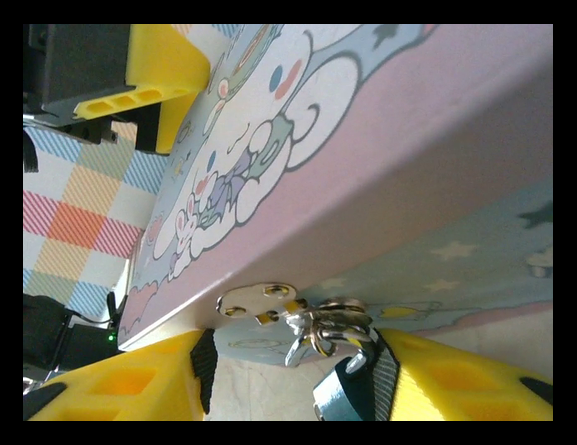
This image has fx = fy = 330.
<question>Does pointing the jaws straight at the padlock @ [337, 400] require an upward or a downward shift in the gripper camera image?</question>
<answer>Down.</answer>
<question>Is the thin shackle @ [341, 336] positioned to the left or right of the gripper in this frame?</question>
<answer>Right.</answer>
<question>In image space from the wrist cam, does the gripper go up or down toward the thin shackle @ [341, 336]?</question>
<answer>Up.</answer>
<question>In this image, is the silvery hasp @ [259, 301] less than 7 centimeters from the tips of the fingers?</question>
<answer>Yes.</answer>
